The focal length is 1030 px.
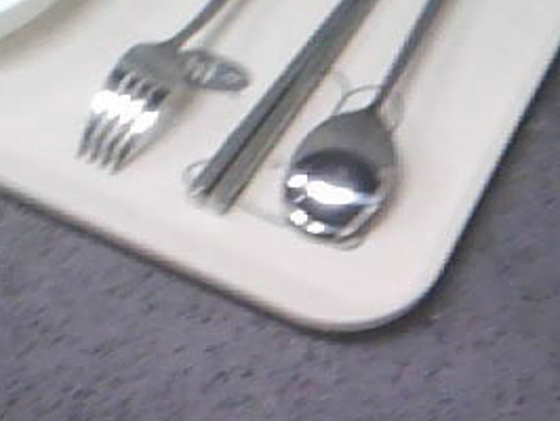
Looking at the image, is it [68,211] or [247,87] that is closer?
[68,211]

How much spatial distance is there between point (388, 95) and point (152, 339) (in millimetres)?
131

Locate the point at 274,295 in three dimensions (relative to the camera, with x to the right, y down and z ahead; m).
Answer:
(-0.002, 0.027, 0.331)

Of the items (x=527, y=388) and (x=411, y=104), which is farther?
(x=411, y=104)

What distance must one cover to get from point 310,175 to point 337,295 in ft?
0.16

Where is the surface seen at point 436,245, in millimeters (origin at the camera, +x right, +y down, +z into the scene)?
(52, 12, 344)

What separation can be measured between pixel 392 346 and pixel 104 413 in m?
0.09

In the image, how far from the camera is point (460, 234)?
352 mm

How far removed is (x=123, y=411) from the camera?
31.0 centimetres

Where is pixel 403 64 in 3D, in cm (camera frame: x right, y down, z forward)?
(4.6, -5.5, 39.6)

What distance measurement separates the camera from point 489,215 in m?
0.36

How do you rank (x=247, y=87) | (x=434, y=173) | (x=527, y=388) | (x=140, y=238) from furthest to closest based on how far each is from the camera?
(x=247, y=87) → (x=434, y=173) → (x=140, y=238) → (x=527, y=388)

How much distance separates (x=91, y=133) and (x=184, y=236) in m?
0.06

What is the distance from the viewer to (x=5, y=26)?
0.39m

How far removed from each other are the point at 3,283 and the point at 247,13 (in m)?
0.15

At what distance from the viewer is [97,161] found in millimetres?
367

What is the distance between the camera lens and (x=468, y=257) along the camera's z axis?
0.35 metres

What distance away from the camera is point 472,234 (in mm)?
352

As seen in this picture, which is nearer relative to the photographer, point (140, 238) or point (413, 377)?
point (413, 377)

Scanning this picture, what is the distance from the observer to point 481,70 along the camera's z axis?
1.302ft

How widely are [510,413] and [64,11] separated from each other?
0.754ft

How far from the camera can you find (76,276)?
0.34 meters

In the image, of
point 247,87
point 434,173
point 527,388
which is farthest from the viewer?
point 247,87
